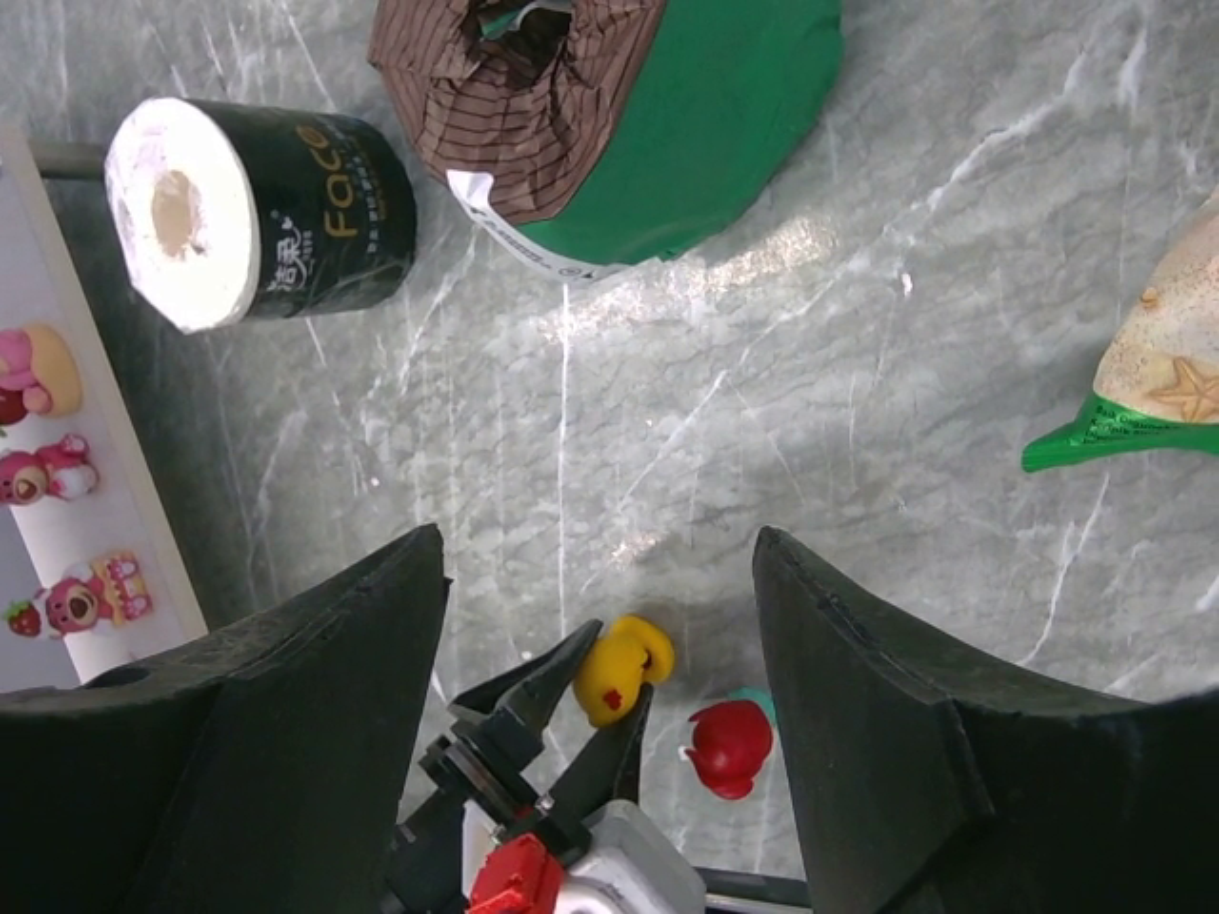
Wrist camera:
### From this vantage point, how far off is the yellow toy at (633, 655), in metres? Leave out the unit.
0.362

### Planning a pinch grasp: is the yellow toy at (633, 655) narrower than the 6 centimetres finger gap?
yep

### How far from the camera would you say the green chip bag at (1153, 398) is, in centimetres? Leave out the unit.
19.6

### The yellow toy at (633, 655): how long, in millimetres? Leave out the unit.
55

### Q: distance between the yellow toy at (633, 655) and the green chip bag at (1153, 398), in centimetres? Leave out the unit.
24.2

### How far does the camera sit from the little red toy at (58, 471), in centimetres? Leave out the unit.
48.9

